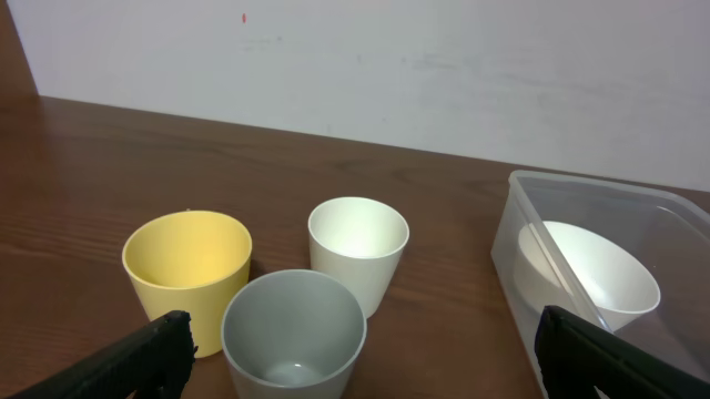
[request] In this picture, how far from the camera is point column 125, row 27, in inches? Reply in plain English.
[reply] The z-distance from the camera to point column 125, row 27 is 21.3 in.
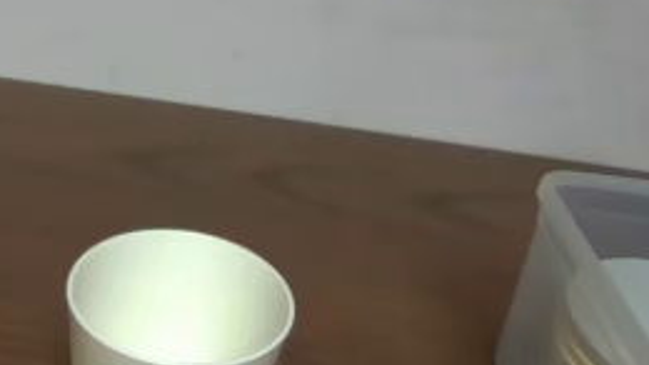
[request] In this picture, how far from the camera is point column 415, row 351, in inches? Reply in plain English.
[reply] The z-distance from the camera to point column 415, row 351 is 16.1 in.
